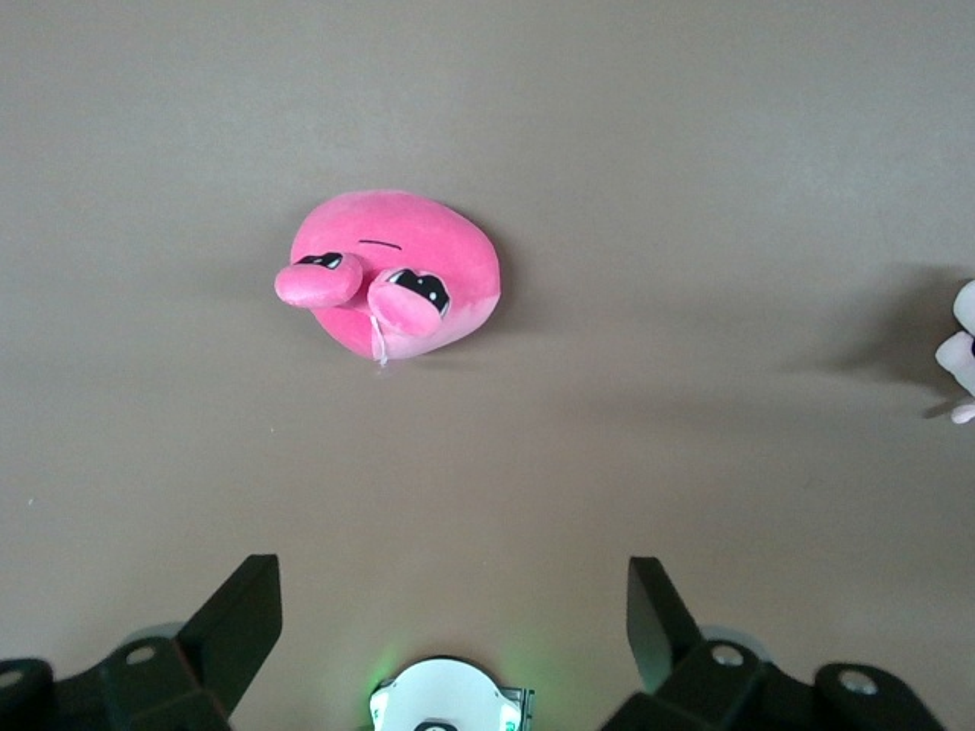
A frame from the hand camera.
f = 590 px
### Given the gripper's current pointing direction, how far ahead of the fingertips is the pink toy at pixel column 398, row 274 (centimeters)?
roughly 25.3 centimetres

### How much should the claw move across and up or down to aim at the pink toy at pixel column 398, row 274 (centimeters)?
5.5 centimetres to the left / 10.7 centimetres up

